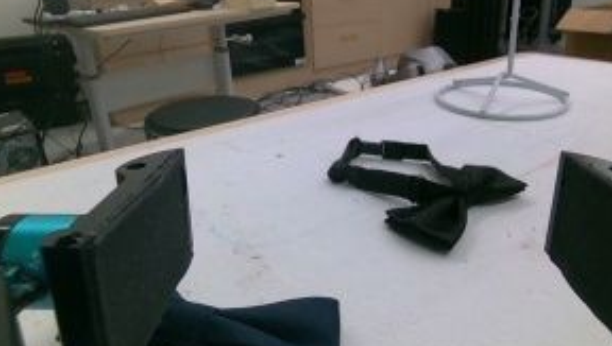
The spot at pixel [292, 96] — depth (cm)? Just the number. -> 282.5
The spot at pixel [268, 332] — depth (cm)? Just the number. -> 18.9
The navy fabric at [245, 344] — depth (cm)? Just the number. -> 17.7
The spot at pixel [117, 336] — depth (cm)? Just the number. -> 7.2
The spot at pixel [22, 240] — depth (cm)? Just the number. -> 7.7
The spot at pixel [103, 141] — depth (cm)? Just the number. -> 179.7
